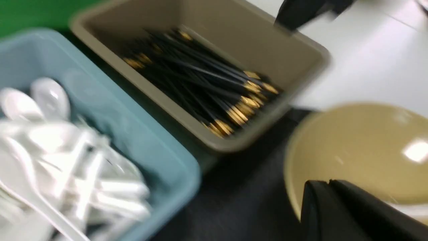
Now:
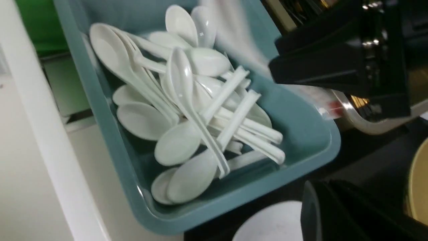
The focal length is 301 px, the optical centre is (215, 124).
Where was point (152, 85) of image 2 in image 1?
out of view
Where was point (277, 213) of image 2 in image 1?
out of view
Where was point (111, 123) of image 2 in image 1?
out of view
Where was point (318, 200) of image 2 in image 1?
on the gripper
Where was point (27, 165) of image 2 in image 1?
out of view
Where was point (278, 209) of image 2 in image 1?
out of view
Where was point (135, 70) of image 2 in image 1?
out of view
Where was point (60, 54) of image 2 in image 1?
out of view
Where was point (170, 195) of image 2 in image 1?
out of view
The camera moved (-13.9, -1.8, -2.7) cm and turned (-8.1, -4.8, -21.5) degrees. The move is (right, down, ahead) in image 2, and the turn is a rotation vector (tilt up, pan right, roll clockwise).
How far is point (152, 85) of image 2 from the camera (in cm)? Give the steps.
Same point in image 1: out of view, so can't triangulate
Depth ~ 35.5 cm
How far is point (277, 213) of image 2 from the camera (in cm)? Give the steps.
Same point in image 1: out of view, so can't triangulate
Depth ~ 34.8 cm
